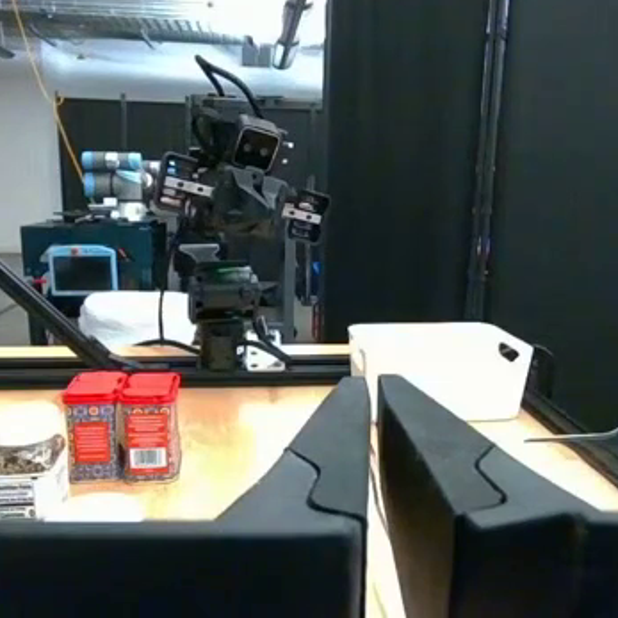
how much up/down does the arm need to go, in the end effector's frame, to face the white cap at (27, 422) straight on
down: 0.15 m
State whether the white cap at (27, 422) appears left or right of the gripper.
left
Approach-axis distance from fingertips to the white cap at (27, 422), please.
around 0.23 m
